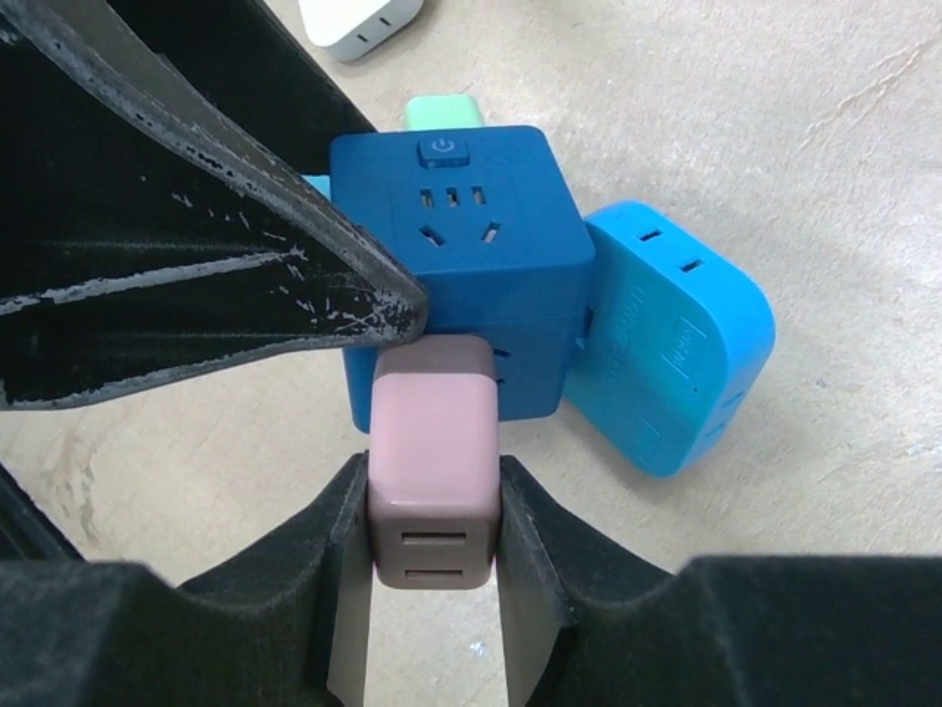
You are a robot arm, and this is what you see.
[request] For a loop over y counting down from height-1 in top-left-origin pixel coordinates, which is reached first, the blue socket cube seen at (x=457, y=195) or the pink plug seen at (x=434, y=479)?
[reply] The pink plug.
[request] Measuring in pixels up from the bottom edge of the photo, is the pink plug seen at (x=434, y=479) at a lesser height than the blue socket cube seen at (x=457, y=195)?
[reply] Yes.
